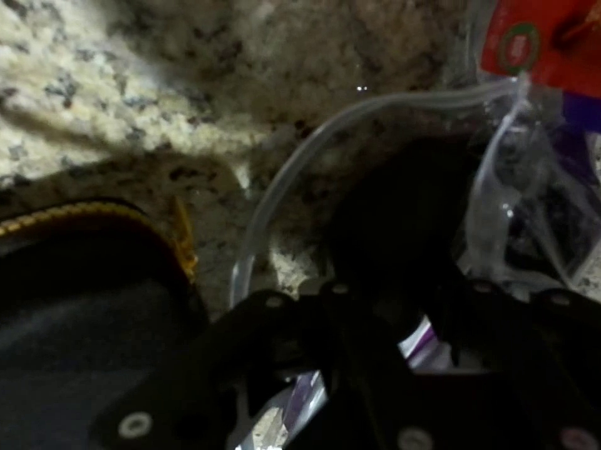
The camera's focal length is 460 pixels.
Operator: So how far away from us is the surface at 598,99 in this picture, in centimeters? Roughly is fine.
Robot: 13 cm
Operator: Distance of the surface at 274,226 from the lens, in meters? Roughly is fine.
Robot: 0.18 m
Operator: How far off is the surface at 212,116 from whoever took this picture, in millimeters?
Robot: 151 mm
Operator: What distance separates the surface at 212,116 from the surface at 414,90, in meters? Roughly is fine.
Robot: 0.08 m
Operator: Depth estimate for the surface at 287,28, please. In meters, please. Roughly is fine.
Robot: 0.15 m
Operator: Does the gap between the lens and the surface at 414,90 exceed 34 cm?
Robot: no
